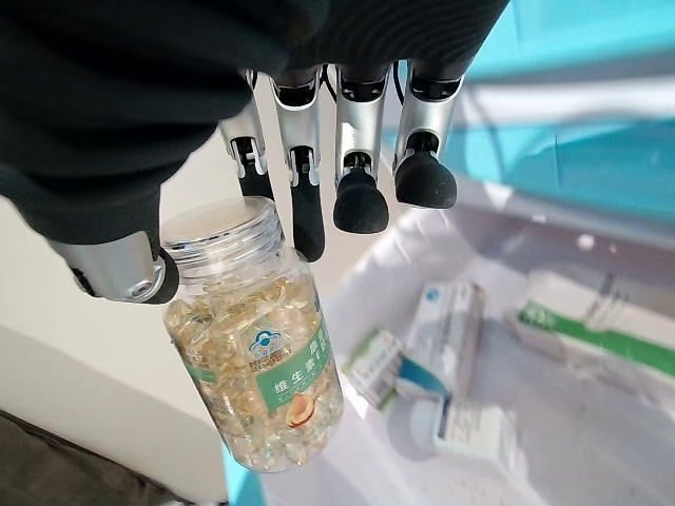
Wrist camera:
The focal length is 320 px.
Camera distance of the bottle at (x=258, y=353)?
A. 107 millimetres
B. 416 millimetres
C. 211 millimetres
A. 107 millimetres
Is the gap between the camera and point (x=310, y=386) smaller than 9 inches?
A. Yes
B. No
A. Yes
